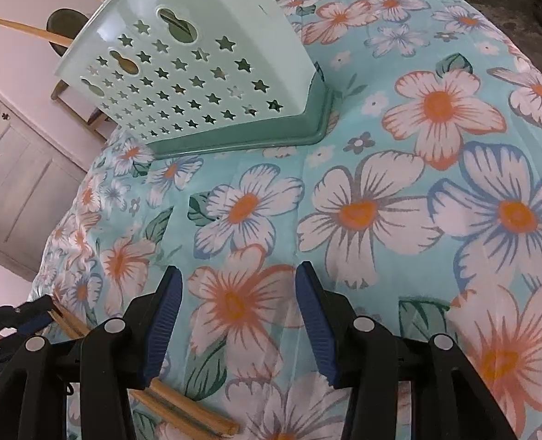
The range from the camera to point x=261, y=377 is 10.7 cm.
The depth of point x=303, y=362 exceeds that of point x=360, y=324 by 2.4 cm.
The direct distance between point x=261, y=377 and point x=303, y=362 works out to 2.0 cm.
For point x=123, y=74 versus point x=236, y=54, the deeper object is point x=123, y=74.
